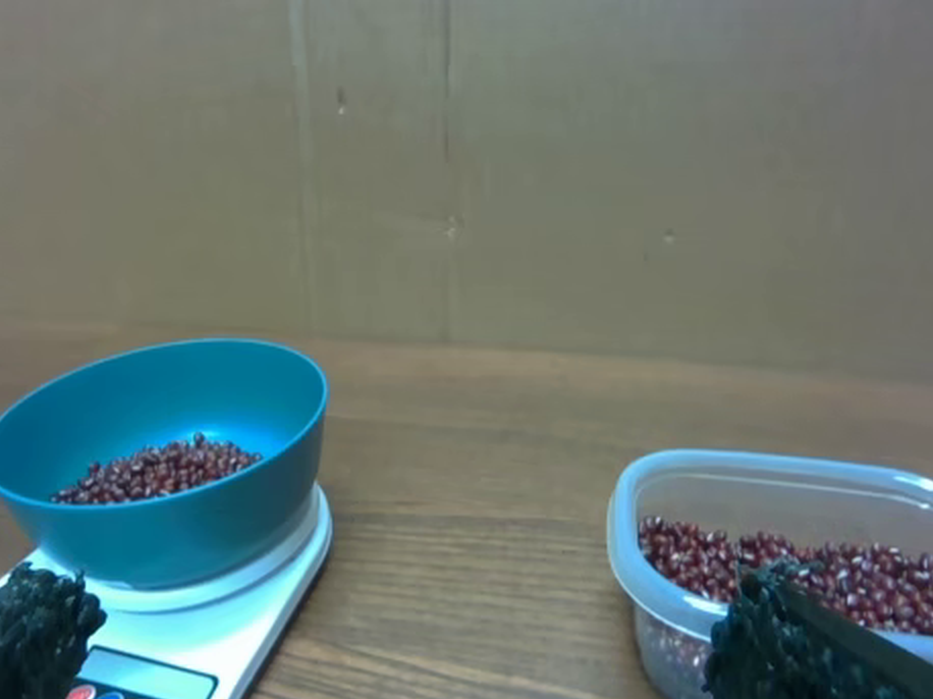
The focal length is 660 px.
Depth estimate for the blue bowl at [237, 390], please.
A) 78.7 cm
B) 40.7 cm
B

Align with the white scale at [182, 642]: left or right?
A) left
B) right
A

Per the end effector's camera, does it need to go up or down to point at the white scale?
A) up
B) down
B

